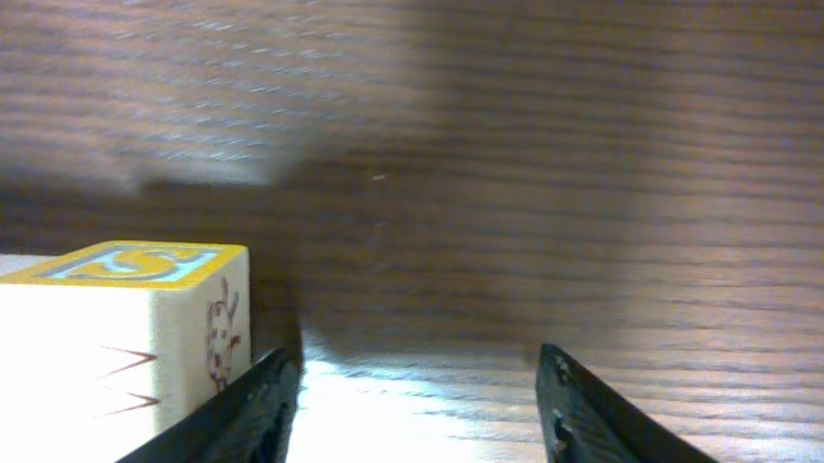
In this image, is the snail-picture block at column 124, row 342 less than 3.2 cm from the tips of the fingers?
no
